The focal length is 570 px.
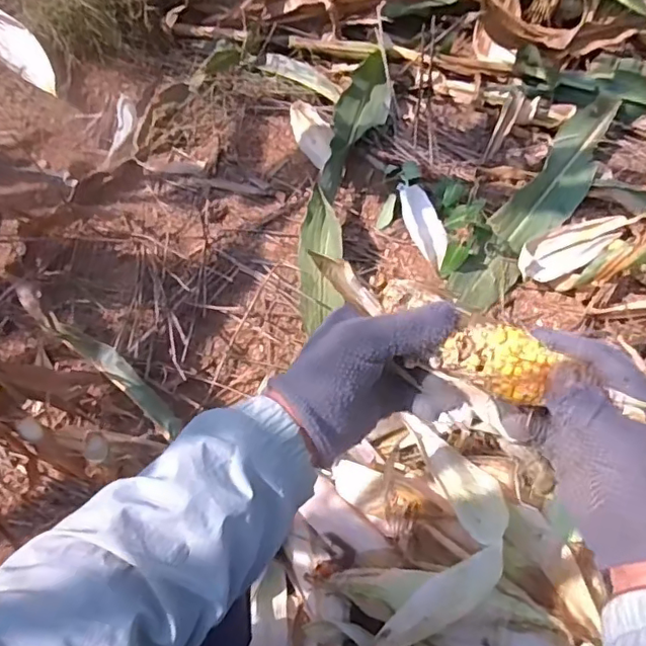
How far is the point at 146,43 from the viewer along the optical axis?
3.723 feet

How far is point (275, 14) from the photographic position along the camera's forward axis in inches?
47.36

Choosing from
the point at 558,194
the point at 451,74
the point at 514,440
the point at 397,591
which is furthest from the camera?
the point at 451,74

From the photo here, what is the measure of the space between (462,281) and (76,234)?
0.64 m

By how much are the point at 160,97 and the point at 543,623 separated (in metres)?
1.03

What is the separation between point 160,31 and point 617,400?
1124mm

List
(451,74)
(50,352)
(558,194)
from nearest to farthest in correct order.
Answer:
(50,352) → (558,194) → (451,74)

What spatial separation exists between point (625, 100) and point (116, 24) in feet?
3.22

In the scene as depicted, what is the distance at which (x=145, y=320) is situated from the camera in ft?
2.77

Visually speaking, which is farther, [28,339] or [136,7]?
[136,7]

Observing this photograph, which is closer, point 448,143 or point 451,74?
point 448,143

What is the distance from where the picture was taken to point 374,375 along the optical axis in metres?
0.34

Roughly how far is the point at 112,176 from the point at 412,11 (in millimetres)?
722

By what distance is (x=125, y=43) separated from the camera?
1109 mm

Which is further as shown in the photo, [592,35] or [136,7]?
[592,35]

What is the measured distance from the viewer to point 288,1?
1.19m

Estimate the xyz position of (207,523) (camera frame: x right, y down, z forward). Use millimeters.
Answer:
(-57, 99, 271)

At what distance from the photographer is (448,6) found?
1.25 metres

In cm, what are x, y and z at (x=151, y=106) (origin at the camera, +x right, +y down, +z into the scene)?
(-32.1, -39.9, 108.2)

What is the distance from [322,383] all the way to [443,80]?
1075 millimetres

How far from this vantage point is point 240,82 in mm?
1110

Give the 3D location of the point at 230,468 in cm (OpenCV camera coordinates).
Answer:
(-4.9, 7.7, 29.6)

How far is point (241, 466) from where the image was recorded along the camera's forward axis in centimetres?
29.2
